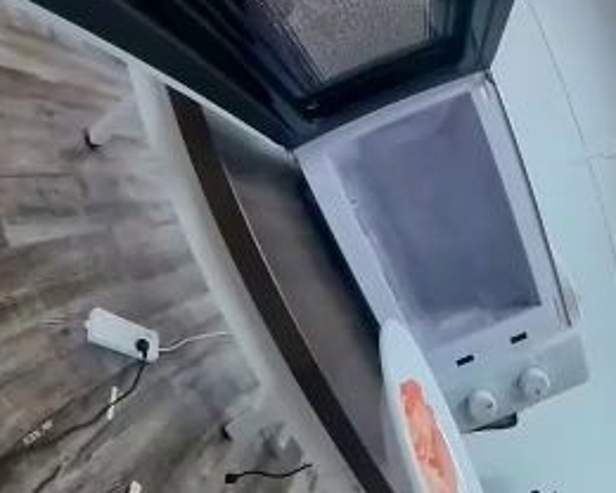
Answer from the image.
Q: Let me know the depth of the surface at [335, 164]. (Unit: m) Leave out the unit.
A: 0.434
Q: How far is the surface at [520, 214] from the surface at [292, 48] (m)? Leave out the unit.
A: 0.287
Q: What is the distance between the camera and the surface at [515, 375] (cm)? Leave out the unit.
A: 36.6
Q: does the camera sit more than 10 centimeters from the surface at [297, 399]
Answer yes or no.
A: yes
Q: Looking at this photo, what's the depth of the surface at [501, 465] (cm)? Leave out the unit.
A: 220.5
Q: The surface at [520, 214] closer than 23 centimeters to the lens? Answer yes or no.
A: no
